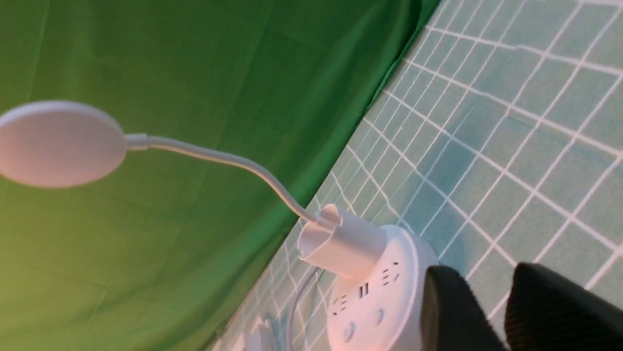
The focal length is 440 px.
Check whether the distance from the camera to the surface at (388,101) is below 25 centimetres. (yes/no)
No.
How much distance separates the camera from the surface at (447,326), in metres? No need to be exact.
Around 0.09 metres.
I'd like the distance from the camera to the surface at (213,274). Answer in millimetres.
Around 730 millimetres.
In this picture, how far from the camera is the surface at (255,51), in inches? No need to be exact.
I'd estimate 23 inches.
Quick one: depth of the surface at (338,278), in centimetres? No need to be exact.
46 centimetres from the camera.
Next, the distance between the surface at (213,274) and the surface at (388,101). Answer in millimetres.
Somewhere around 398 millimetres.
